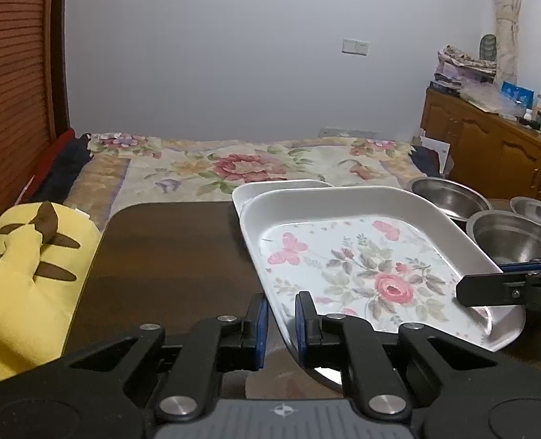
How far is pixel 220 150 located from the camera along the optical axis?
1414 mm

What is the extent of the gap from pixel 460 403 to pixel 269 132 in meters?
2.274

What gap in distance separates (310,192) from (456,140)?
2.114 m

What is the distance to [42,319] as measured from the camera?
1.204 ft

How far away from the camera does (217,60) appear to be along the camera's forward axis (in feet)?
6.446

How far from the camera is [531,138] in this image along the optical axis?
132.5 cm

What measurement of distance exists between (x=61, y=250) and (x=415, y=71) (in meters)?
2.357

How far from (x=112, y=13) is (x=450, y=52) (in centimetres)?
217.9

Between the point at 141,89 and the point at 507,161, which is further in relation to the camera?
the point at 141,89

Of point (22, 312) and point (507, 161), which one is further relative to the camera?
point (507, 161)

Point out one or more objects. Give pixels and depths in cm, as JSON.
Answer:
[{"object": "bed", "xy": [235, 166], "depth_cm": 127.8}, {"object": "soft yellow plush toy", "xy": [26, 280], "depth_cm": 39.1}, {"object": "dark wooden table", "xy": [173, 256], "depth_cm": 37.1}, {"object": "square plate", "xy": [359, 265], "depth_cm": 20.3}]

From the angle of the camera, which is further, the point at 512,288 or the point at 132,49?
the point at 132,49

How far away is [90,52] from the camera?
1800 millimetres

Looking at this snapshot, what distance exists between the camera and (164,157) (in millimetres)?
1289

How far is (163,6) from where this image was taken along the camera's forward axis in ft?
5.712

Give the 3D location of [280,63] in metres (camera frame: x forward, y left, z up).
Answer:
(2.029, -0.057, 0.961)

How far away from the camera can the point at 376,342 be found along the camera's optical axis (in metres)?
0.087

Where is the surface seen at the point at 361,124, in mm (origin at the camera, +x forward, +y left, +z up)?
(2291, -617, 650)
